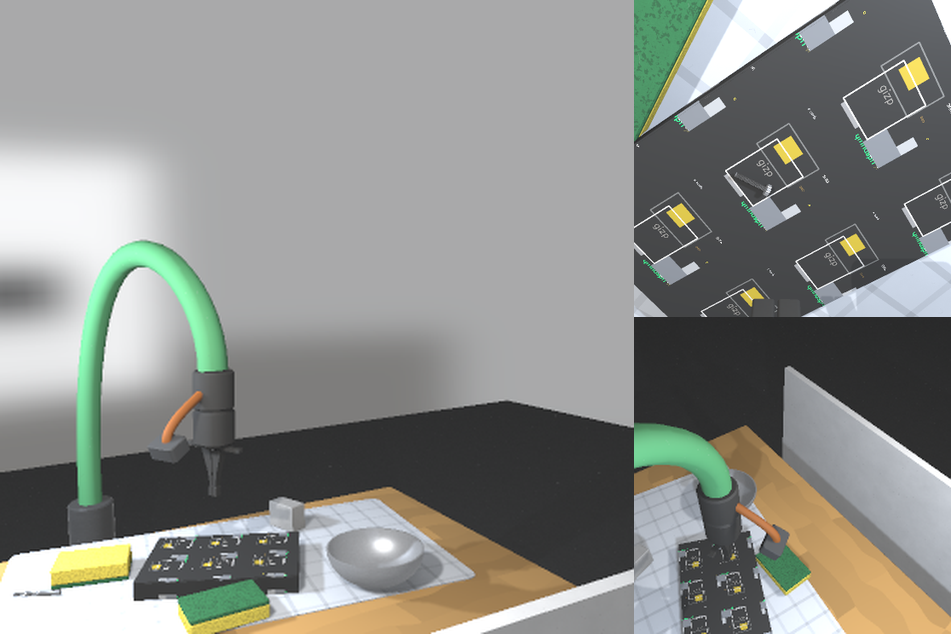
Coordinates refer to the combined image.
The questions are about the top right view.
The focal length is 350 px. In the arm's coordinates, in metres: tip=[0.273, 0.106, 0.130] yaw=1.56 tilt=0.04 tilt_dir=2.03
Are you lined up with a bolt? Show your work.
Bolt: at (755, 184)
Where the gripper would land: (773, 173)
Error right in the picture ~ -0.010 m
Error up in the picture ~ -0.005 m
Picture right, in the arm's axes = (cos(yaw), sin(yaw)) = (cos(1.56), sin(1.56)) = (0.011, 1.000)
Picture up, in the arm's axes = (-sin(yaw), cos(yaw)) = (-1.000, 0.011)
Move = error right * picture right + error up * picture up = -0.010 * (0.011, 1.000) + (-0.005) * (-1.000, 0.011) = (0.005, -0.010) m
Goal = tip + move = (0.273, 0.106) + (0.005, -0.010) = (0.278, 0.096) m
Length of the move = sqrt(0.005**2 + (-0.010)**2) = 0.011 m
Lined up (within 0.02 m)? 0.011 < 0.02, so yes
